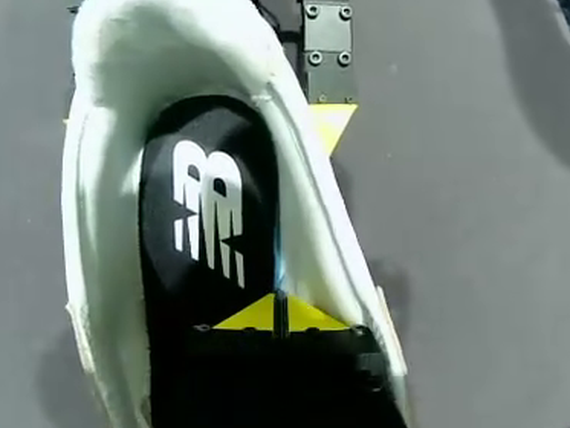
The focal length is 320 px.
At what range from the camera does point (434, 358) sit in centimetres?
18.0

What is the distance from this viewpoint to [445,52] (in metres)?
0.184

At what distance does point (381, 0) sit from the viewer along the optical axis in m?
0.180

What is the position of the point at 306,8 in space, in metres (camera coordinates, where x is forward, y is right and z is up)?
(0.112, 0.008, 0.082)

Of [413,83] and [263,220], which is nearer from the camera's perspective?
[263,220]

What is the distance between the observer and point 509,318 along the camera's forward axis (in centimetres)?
18.7

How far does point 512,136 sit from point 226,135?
0.657ft

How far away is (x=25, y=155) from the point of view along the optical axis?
0.156 meters

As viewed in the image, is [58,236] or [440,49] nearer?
[58,236]

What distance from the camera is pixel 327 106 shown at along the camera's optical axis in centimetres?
12.1

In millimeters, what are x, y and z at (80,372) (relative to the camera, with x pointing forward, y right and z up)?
(157, -129, -104)

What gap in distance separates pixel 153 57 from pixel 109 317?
82 millimetres

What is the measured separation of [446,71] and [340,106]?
0.395 feet

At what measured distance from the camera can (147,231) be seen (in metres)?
0.127

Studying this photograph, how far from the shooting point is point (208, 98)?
0.130 m

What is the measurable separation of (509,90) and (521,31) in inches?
3.01

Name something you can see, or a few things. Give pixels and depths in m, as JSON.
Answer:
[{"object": "shoe", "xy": [110, 119], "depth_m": 0.086}, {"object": "black insole", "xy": [208, 217], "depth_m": 0.132}]
